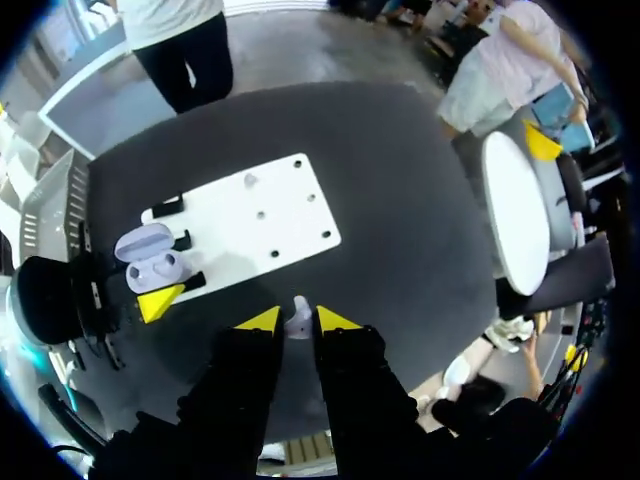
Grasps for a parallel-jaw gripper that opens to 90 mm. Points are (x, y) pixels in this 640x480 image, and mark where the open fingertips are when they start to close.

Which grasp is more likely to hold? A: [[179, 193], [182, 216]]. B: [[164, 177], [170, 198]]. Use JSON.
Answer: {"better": "A", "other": "misses"}

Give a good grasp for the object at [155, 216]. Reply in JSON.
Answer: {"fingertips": [[170, 198], [175, 221]]}

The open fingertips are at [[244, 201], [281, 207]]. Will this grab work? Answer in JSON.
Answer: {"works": false, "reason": "misses"}

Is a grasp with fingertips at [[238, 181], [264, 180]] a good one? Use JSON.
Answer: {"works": true}

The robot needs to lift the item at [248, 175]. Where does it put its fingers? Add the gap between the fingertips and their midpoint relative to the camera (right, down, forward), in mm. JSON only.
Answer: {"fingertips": [[250, 191], [252, 170]], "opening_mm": 35, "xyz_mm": [-85, -80, 307]}

